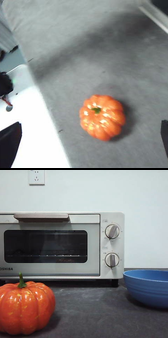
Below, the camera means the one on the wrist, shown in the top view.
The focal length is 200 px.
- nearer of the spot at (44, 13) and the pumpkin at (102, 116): The pumpkin at (102, 116)
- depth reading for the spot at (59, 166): 402 millimetres
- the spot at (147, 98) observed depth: 398 millimetres
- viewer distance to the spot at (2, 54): 1750 millimetres
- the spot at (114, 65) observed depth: 455 millimetres
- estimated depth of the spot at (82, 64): 488 millimetres
